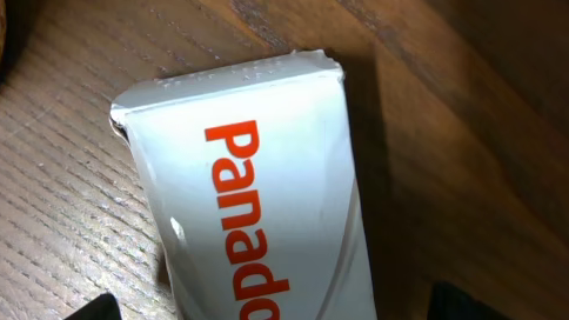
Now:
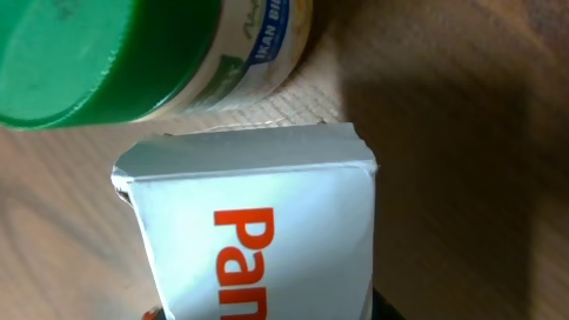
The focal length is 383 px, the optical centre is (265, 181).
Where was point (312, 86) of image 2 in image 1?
[26, 99]
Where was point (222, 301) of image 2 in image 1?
moved
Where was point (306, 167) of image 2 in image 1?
moved
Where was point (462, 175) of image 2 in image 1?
hidden
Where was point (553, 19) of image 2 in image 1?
[258, 9]
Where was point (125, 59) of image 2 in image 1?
moved
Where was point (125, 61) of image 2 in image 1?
moved
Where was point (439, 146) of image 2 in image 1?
hidden
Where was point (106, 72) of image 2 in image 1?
out of view
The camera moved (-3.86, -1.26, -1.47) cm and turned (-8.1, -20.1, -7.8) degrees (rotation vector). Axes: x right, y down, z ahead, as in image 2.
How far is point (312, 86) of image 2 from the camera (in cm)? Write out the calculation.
Match in image 1: (26, 99)
Lens distortion: small
Corrected for the turn = (26, 99) rotated by (8.1, 20.1, 7.8) degrees = (193, 34)
Parallax in x = 193 − 312 = -119 px
Pixels from centre = 193 − 265 = -72 px
Depth = (focal length × move right − pixels from centre × move ahead) ÷ parallax = (383 × (-3.86) − (-72) × (-1.47)) ÷ (-119) = (-1478.38 − 105.84) ÷ (-119) = -1584.22 ÷ (-119) = 13.3 cm
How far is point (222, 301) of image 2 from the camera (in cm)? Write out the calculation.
Match in image 1: it moved, so can't triangulate
Estimated depth ≈ 7.2 cm
